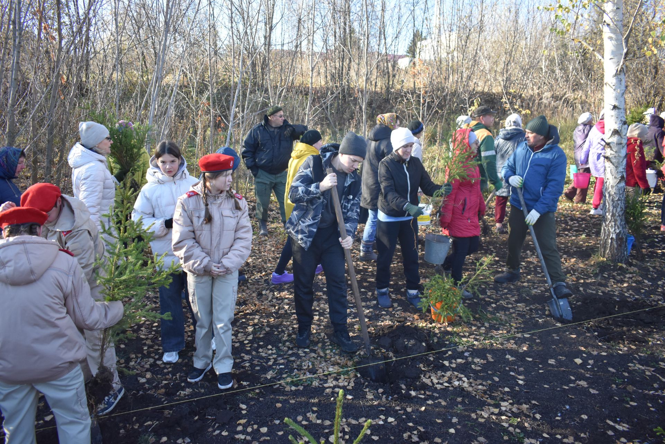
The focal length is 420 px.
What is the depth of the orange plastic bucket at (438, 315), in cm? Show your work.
Edge pixels: (431, 316), (454, 316)
Actual size ≈ 24.2 cm
Apparent size = 454 − 431 = 23 px
Distance from the camera = focal length × actual size / apparent size = 420 × 24.2 / 23 = 441.9 cm
